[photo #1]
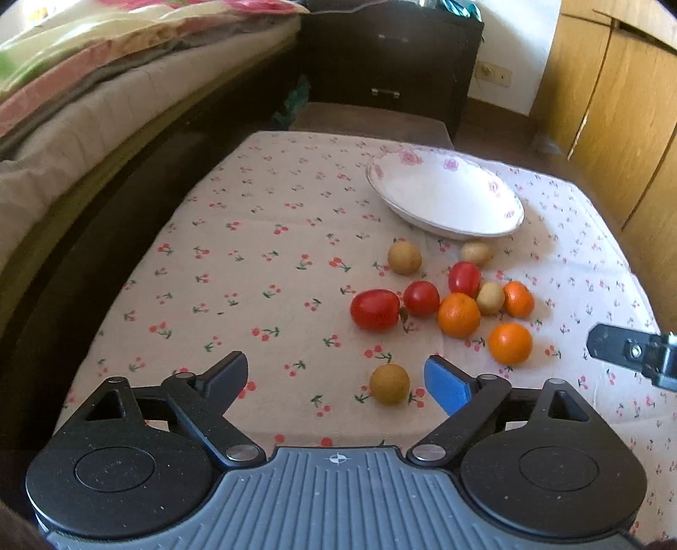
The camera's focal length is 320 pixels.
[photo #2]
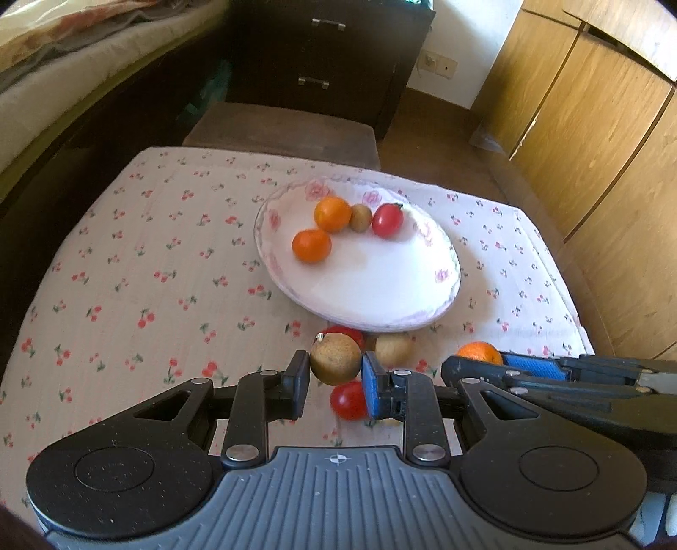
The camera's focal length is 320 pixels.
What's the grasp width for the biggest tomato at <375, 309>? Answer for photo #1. about 36 millimetres
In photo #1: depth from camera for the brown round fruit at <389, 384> about 190 millimetres
